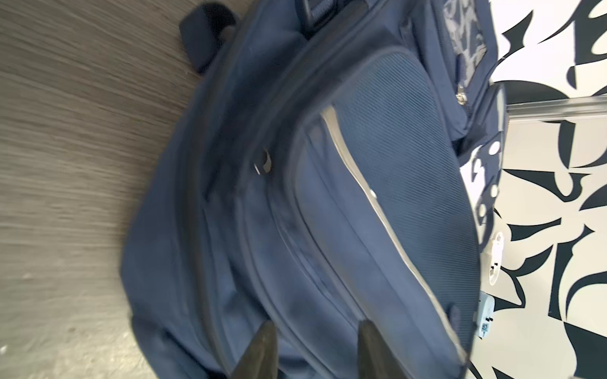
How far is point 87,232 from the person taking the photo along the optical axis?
0.15m

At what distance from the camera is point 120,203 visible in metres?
0.16

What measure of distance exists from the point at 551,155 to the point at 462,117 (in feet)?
2.04

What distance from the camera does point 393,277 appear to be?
0.509 ft

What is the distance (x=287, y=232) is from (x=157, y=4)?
152mm

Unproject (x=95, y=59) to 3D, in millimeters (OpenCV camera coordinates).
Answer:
(-113, -66, 147)

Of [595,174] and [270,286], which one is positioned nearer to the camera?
[270,286]

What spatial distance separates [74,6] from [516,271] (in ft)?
2.94

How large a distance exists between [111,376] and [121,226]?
88 millimetres

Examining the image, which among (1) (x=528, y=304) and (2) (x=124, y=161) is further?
(1) (x=528, y=304)

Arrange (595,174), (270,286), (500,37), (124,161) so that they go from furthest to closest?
(595,174) → (500,37) → (124,161) → (270,286)

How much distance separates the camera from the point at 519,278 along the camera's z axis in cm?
64.6

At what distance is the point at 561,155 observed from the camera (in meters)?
0.63

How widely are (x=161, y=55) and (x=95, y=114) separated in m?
0.05

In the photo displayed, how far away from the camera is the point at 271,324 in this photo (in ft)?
0.29

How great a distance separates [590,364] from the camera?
0.53 metres

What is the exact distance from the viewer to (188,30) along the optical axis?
0.552 feet

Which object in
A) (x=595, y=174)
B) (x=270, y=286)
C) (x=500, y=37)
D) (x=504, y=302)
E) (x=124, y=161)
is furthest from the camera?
(x=504, y=302)

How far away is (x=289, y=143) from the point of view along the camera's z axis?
4.46 inches

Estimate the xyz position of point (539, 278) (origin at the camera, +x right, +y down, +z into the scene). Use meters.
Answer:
(0.585, 0.207, 0.617)

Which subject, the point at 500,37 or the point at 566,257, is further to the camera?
the point at 566,257

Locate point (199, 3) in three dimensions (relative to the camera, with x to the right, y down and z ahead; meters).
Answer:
(-0.068, -0.114, 0.175)

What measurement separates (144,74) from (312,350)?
7.02 inches
